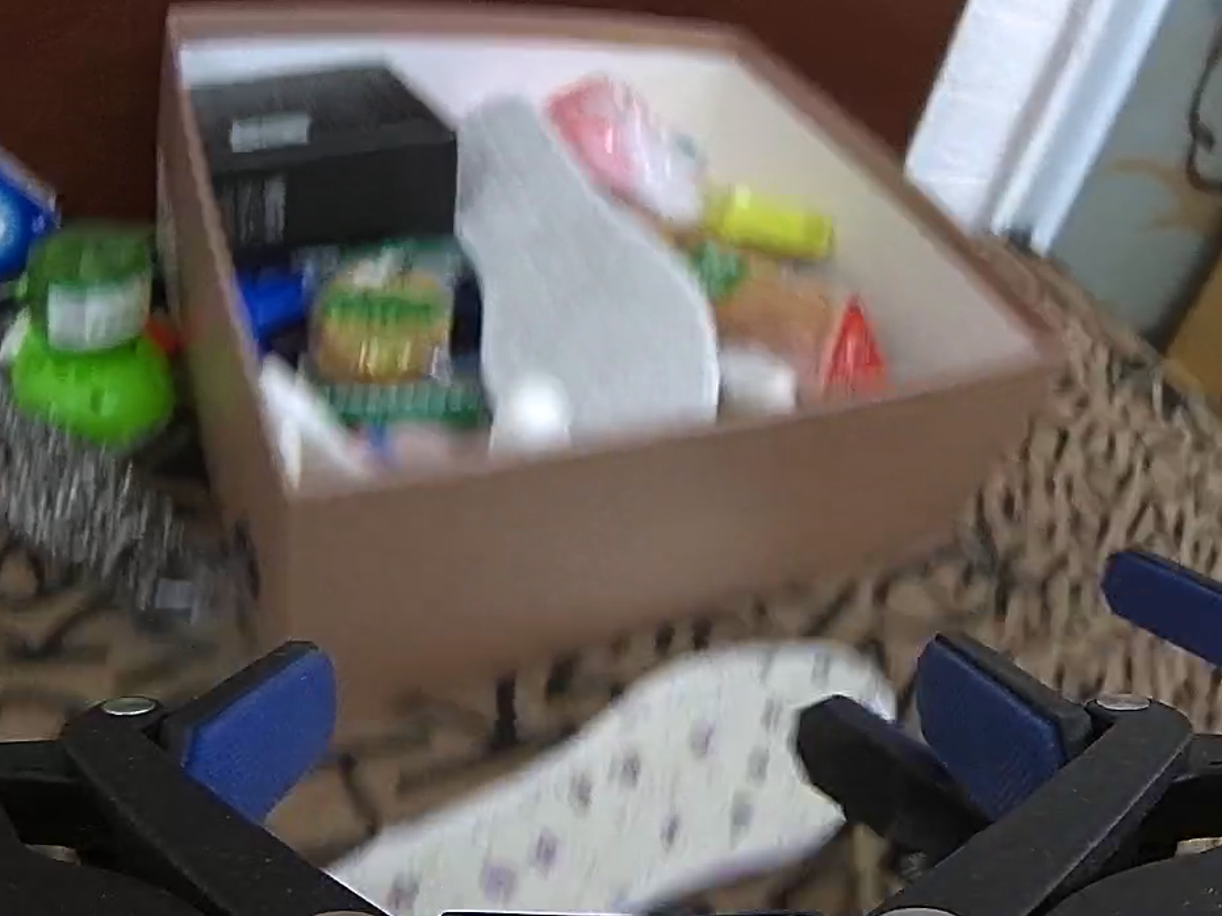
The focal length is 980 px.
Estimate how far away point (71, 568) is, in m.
0.289
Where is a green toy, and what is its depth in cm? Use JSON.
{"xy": [91, 337], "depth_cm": 28.9}
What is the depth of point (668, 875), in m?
0.270
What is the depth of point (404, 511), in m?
0.221
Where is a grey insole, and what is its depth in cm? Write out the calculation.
Pixel: (576, 271)
Opposite edges: (483, 282), (673, 250)
Size in pixels = sqrt((673 - 483)^2 + (282 - 250)^2) = 193 px
Physical size ≈ 6.9 cm
Depth = focal length * physical size / size in pixels = 980 * 6.9 / 193 = 35.0 cm
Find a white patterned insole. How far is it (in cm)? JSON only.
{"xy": [656, 785], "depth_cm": 29.4}
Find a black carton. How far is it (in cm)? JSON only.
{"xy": [316, 154], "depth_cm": 32.5}
